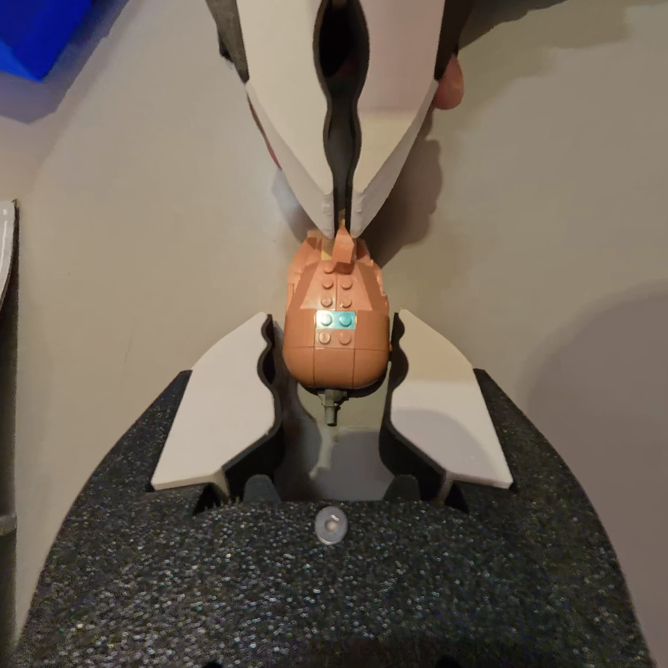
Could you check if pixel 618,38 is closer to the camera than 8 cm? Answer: nope
